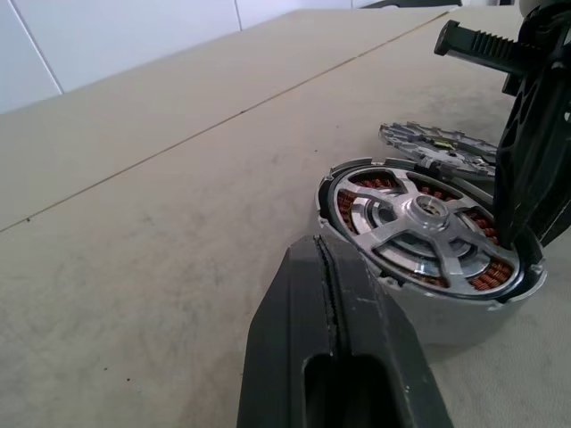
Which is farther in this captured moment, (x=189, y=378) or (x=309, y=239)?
(x=189, y=378)

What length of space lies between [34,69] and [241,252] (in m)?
0.580

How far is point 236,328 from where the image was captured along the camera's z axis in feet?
0.500

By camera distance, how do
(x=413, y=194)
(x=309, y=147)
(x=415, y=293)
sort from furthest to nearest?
1. (x=309, y=147)
2. (x=413, y=194)
3. (x=415, y=293)

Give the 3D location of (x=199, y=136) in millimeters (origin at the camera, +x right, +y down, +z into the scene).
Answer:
(-78, -72, 319)

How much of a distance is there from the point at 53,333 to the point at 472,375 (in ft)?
0.600

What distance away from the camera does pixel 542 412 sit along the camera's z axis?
10.9cm

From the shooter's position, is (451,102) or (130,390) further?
(451,102)

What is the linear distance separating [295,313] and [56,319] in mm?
164

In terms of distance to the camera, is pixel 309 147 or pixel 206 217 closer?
pixel 206 217

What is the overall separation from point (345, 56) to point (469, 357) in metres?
0.415

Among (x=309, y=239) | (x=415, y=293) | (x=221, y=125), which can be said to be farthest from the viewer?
(x=221, y=125)

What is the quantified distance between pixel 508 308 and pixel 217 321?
114 millimetres

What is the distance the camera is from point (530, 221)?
14.3 centimetres

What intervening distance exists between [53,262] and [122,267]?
2.03 inches

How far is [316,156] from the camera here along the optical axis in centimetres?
25.7

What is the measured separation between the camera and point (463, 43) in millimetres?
157

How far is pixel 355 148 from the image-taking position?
258 mm

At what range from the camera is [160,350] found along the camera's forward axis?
0.489 ft

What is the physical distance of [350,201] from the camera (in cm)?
16.1

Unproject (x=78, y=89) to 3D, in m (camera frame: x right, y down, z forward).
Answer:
(-0.331, -0.203, 0.554)

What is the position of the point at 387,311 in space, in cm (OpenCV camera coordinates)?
(1.9, 1.8, 6.5)

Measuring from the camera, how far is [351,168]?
0.182 meters
